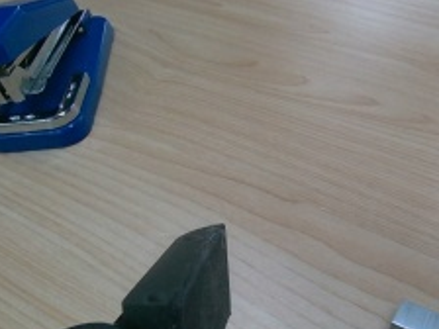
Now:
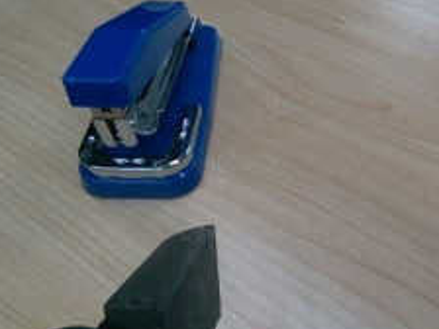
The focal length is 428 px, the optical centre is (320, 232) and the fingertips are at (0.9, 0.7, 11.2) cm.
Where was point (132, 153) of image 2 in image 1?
[24, 111]
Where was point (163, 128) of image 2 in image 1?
[51, 89]
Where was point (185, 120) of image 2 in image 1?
[72, 84]
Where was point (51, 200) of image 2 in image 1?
out of view
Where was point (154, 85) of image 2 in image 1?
[41, 56]
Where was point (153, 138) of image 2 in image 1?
[42, 97]
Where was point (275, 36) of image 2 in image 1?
[161, 21]
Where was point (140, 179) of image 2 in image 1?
[33, 131]
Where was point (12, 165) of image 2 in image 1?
out of view
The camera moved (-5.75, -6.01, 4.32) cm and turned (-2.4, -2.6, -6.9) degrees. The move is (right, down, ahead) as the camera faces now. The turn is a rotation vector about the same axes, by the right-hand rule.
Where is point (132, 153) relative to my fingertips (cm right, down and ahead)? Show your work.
Same point in image 1: (24, 111)
Lens distortion: small
Corrected for the turn = (24, 111) rotated by (2.4, 2.6, 6.9) degrees = (65, 62)
Parallax in y = 62 - 153 = -91 px
Pixels from centre = 62 - 232 = -170 px
Depth = (focal length * move down - pixels from centre * move ahead) / parallax = (428 * (-6.01) - (-170) * 4.32) / (-91) = (-2572.28 - (-734.4)) / (-91) = -1837.88 / (-91) = 20.2 cm
Right of the camera = (x - centre x) * depth / focal length = (132 - 320) * 20.2 / 428 = -8.9 cm
Down from the camera = (y - centre y) * depth / focal length = (153 - 232) * 20.2 / 428 = -3.7 cm
Offset = (right, down, depth) - fingertips = (-8.9, -3.7, 20.2) - (0.9, 0.7, 11.2) = (-9.8, -4.4, 9.0) cm
Is that point where the fingertips would close? no
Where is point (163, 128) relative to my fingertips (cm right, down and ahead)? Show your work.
Same point in image 1: (51, 89)
Lens distortion: small
Corrected for the turn = (51, 89) rotated by (2.4, 2.6, 6.9) degrees = (93, 43)
Parallax in y = 43 - 128 = -85 px
Pixels from centre = 43 - 232 = -189 px
Depth = (focal length * move down - pixels from centre * move ahead) / parallax = (428 * (-6.01) - (-189) * 4.32) / (-85) = (-2572.28 - (-816.48)) / (-85) = -1755.8 / (-85) = 20.7 cm
Right of the camera = (x - centre x) * depth / focal length = (163 - 320) * 20.7 / 428 = -7.6 cm
Down from the camera = (y - centre y) * depth / focal length = (128 - 232) * 20.7 / 428 = -5.0 cm
Offset = (right, down, depth) - fingertips = (-7.6, -5.0, 20.7) - (0.9, 0.7, 11.2) = (-8.5, -5.7, 9.5) cm
Is that point where the fingertips would close? no
